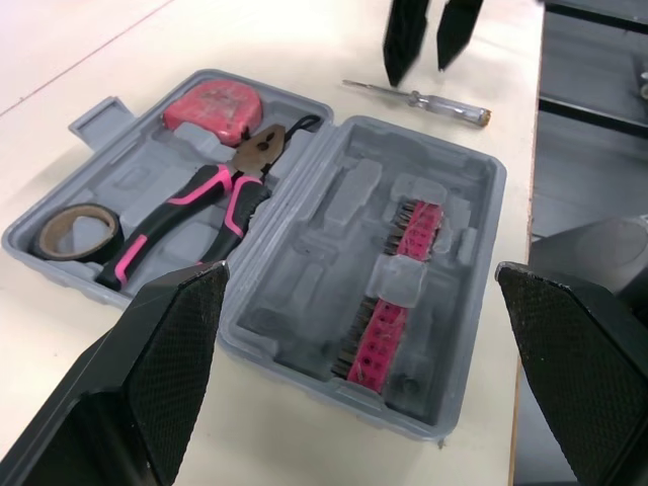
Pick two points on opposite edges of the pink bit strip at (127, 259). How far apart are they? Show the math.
Physical size: about 2.7 cm
Edge pixels: (118, 279), (140, 235)
Size in pixels = sqrt((140 - 118)^2 + (279 - 235)^2) = 49 px
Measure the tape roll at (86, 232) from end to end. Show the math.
Physical size: about 4.6 cm
Edge pixels: (39, 230), (123, 235)
Size in pixels = sqrt((123 - 39)^2 + (235 - 230)^2) = 84 px
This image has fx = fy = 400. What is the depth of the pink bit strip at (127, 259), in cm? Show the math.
Distance from the camera = focal length * physical size / size in pixels = 400 * 2.7 / 49 = 22.0 cm
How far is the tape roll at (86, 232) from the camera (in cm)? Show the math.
Distance from the camera = focal length * physical size / size in pixels = 400 * 4.6 / 84 = 21.9 cm
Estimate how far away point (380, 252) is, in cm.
23.6
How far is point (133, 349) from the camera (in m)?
0.061
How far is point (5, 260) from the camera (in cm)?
22.3
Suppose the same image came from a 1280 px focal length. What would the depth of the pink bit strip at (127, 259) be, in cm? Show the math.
Distance from the camera = focal length * physical size / size in pixels = 1280 * 2.7 / 49 = 70.5 cm
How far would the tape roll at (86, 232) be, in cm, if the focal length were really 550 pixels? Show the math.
Distance from the camera = focal length * physical size / size in pixels = 550 * 4.6 / 84 = 30.1 cm
